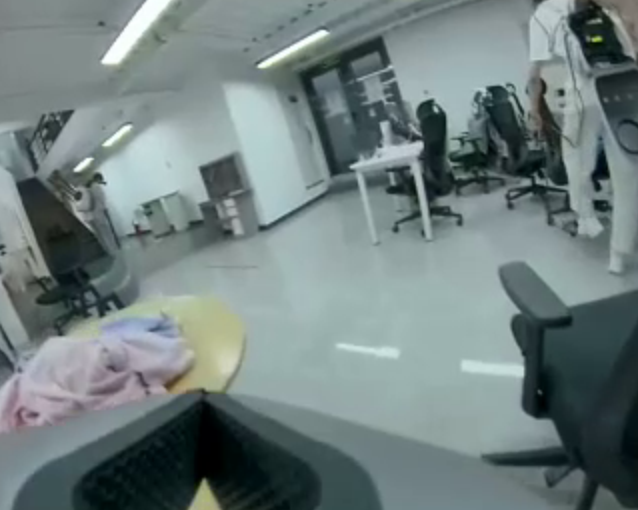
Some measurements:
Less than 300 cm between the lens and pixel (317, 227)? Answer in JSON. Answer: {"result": false}
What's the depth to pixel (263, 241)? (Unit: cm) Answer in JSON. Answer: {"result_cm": 405.9}
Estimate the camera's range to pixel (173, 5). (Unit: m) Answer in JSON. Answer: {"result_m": 2.237}
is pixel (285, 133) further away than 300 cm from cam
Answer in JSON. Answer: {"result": true}
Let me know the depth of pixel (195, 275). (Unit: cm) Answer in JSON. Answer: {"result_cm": 335.5}
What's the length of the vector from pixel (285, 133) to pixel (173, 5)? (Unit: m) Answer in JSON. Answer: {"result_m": 2.919}
